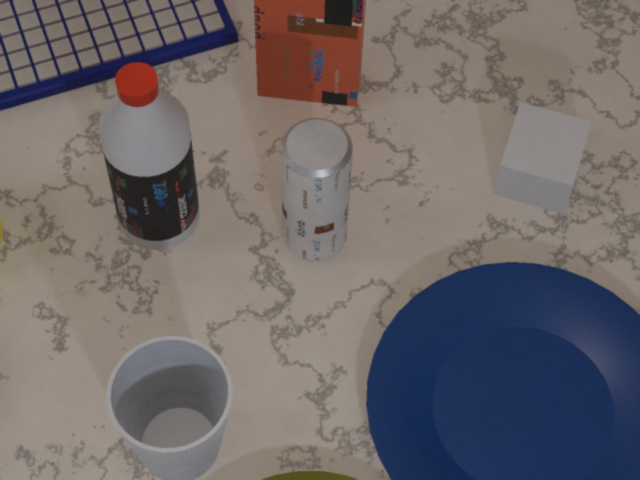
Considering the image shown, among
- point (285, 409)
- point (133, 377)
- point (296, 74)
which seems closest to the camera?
point (133, 377)

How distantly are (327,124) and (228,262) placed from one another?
0.529ft

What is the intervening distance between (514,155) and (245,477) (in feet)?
1.112

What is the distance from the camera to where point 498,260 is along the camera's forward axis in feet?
3.651

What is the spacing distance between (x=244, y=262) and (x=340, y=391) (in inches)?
5.38

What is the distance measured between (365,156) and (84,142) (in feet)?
0.787

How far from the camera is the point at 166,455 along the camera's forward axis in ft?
3.061

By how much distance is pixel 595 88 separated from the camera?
1.200 m

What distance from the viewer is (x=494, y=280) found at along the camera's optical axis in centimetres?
108.8

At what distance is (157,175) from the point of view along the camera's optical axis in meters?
1.016

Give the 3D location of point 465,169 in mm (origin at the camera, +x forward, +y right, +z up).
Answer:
(1156, 123, 60)

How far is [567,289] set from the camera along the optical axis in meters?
1.085

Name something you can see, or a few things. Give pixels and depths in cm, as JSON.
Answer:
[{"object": "bottle", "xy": [149, 160], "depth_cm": 99.8}, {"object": "block", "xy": [542, 158], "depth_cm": 111.0}]

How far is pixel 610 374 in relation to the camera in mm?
1058

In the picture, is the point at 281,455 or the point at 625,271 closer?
the point at 281,455

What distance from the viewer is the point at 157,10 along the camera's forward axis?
1.214 meters

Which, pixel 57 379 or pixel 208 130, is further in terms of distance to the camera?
pixel 208 130

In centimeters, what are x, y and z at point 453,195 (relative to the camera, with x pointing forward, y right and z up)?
(114.3, 11.2, 3.7)
